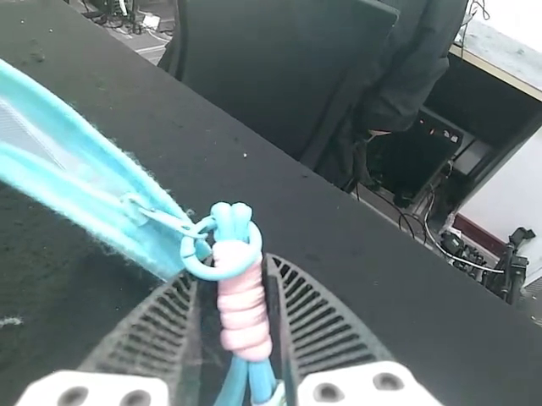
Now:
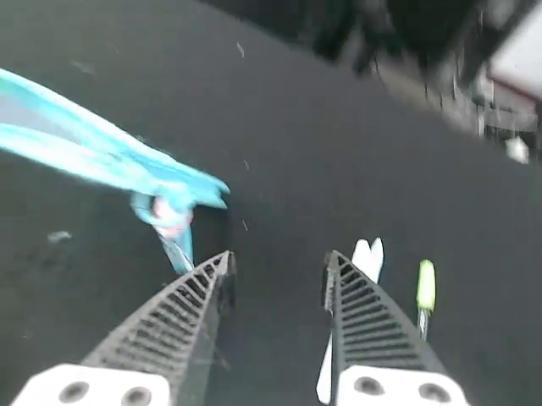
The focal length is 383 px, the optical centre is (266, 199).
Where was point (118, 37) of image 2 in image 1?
[122, 113]
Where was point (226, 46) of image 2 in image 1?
[228, 141]
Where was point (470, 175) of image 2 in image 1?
[459, 311]
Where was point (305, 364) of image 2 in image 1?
out of view
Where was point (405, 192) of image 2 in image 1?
[394, 319]
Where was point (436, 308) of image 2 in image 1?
out of view
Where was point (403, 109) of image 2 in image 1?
[394, 231]
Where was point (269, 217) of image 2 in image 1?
hidden
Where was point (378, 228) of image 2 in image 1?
hidden
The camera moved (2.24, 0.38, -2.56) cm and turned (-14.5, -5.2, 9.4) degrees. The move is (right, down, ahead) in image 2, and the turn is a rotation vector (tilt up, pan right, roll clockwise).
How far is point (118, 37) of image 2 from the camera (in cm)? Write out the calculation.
In image 1: (122, 113)
Lens distortion: small
With the camera's turn undone = (122, 113) rotated by (14.5, 5.2, -9.4) degrees = (129, 32)
Disparity in x = 129 − 118 = 11 px
Pixels from centre = 129 − 266 = -137 px
Depth = (focal length × move right − pixels from centre × move ahead) ÷ disparity = (383 × 2.24 − (-137) × (-2.56)) ÷ 11 = (857.92 − 350.72) ÷ 11 = 507.2 ÷ 11 = 46.1 cm
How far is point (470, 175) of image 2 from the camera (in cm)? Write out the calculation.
In image 1: (459, 311)
Lens distortion: small
With the camera's turn undone = (459, 311) rotated by (14.5, 5.2, -9.4) degrees = (506, 178)
Disparity in x = 506 − 470 = 36 px
Pixels from centre = 506 − 266 = 240 px
Depth = (focal length × move right − pixels from centre × move ahead) ÷ disparity = (383 × 2.24 − 240 × (-2.56)) ÷ 36 = (857.92 − (-614.4)) ÷ 36 = 1472.32 ÷ 36 = 40.9 cm
